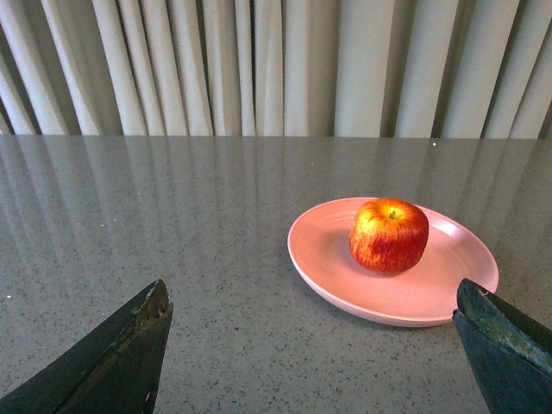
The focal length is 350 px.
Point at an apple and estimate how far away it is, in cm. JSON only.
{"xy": [388, 237], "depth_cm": 29.4}
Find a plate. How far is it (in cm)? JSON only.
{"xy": [328, 263], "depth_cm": 34.6}
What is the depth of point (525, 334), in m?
0.074
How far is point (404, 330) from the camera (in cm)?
27.5
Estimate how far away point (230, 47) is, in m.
0.645
